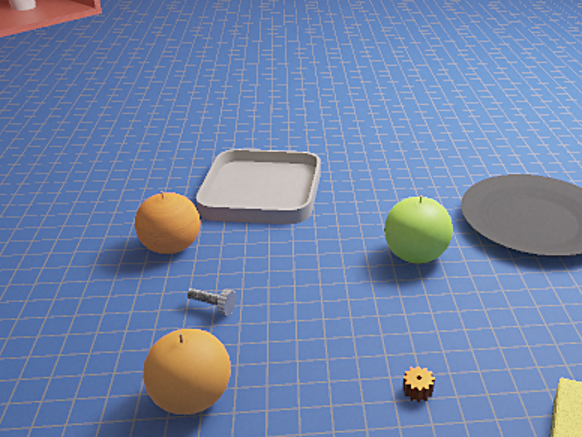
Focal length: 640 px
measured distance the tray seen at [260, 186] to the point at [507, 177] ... 35.8 cm
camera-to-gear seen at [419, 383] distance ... 58.3 cm
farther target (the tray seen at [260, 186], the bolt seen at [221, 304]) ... the tray
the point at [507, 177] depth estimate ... 89.5 cm
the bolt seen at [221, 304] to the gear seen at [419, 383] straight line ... 22.8 cm
